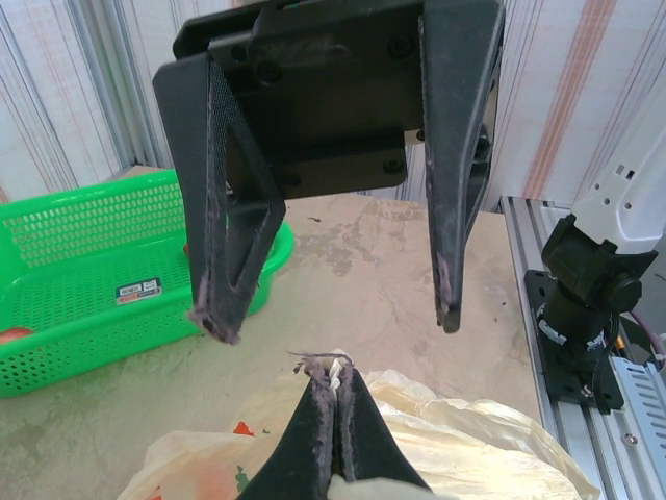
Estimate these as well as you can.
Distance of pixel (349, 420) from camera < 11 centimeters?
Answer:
Yes.
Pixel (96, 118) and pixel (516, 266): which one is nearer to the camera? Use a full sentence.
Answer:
Out of pixel (96, 118) and pixel (516, 266), closest to the camera is pixel (516, 266).
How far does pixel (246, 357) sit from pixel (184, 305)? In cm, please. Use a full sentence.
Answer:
The 3D distance between pixel (184, 305) and pixel (246, 357) comes to 9.0 centimeters.
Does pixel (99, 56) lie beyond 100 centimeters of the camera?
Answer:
No.
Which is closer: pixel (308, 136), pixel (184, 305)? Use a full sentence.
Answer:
Measured from the camera, the closer of pixel (308, 136) and pixel (184, 305) is pixel (308, 136).
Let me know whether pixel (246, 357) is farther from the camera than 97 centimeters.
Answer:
No.
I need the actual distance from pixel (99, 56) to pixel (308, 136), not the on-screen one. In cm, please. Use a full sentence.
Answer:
The Euclidean distance from pixel (99, 56) to pixel (308, 136) measures 76.4 centimeters.
